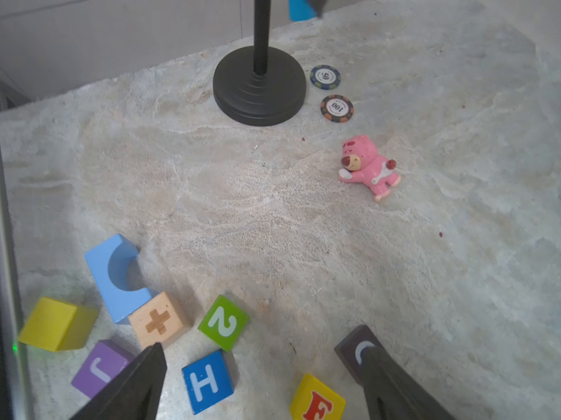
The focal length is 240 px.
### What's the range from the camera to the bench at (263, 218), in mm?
235

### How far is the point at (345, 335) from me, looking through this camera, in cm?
20

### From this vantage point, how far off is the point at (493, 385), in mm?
199

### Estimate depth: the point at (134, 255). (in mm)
204

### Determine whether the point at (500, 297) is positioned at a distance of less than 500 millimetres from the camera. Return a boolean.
true

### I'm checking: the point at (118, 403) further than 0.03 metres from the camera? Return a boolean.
true

